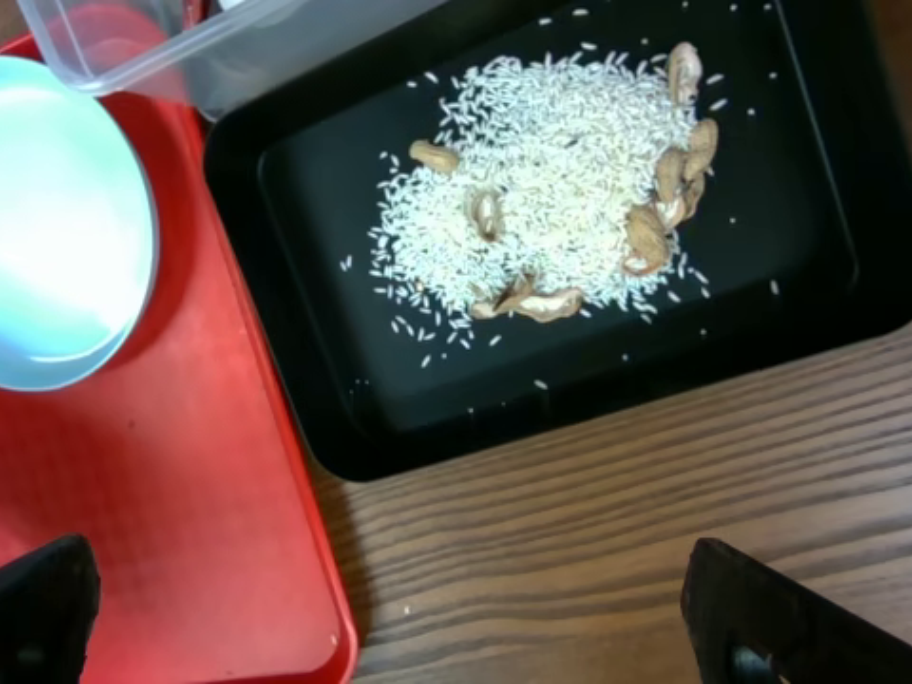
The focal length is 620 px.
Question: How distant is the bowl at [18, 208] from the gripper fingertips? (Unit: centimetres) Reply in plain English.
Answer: The gap between the jaw tips and the bowl at [18, 208] is about 35.9 cm.

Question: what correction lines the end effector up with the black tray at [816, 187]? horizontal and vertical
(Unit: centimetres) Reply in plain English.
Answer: The in-plane displacement between the gripper axis and the black tray at [816, 187] amounts to 18.3 cm right and 2.2 cm up.

